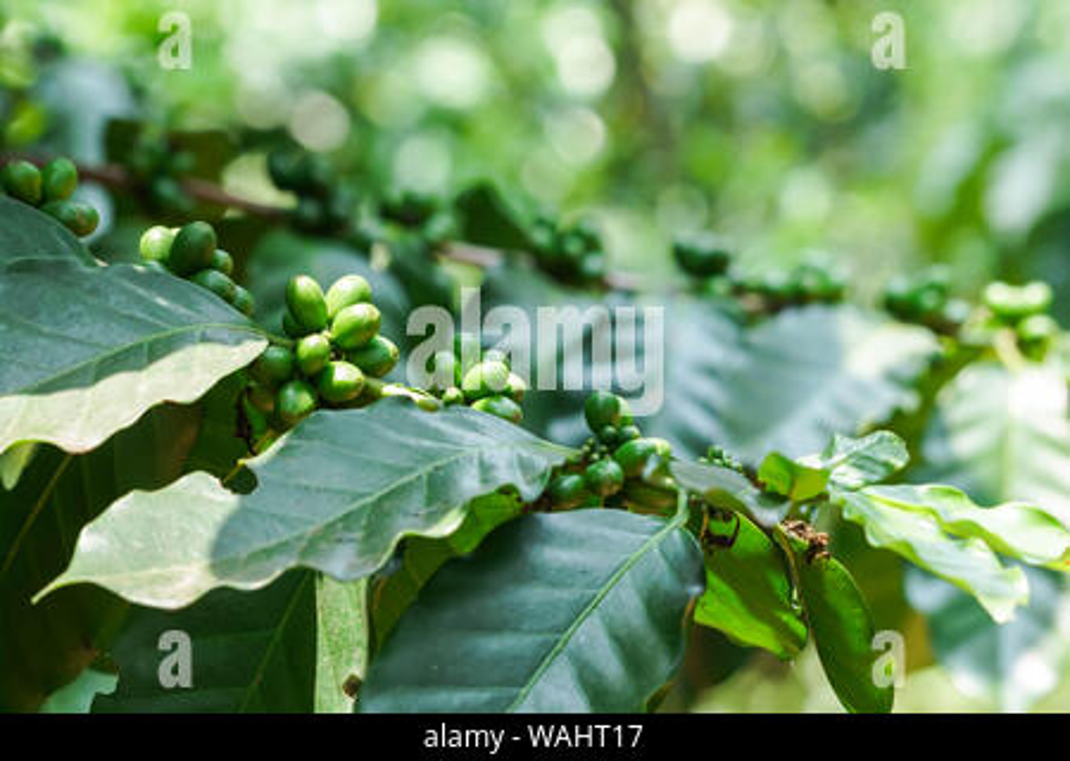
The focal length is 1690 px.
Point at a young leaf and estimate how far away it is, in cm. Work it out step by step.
Pixel: (312, 505)
Opposite edges: (51, 586), (564, 448)
Span in pixels = √((564 − 51)² + (586 − 448)²) = 531 px
True span ≈ 11.5 cm
Distance from the camera = focal length × true span / span in pixels = 1690 × 11.5 / 531 = 36.6 cm
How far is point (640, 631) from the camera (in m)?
0.370
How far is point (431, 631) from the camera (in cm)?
36.5
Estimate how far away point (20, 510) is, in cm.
40.5
